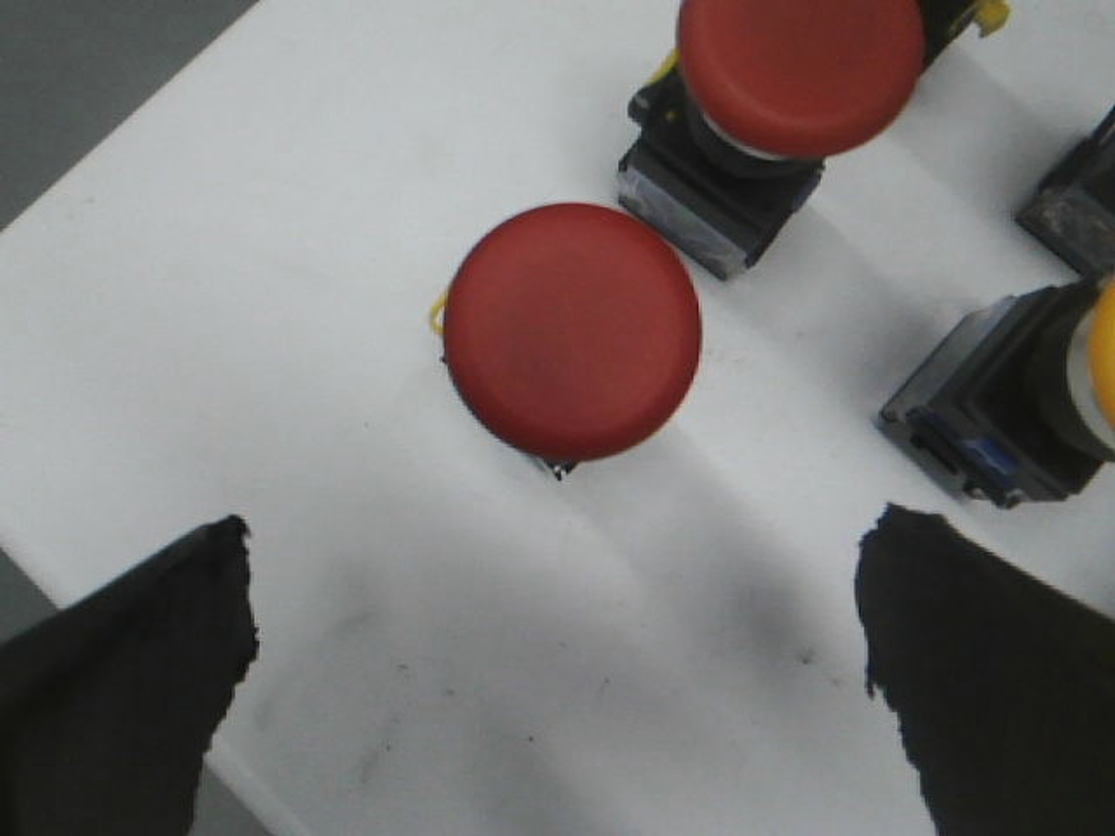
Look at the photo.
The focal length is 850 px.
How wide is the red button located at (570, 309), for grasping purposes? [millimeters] approx. 37mm
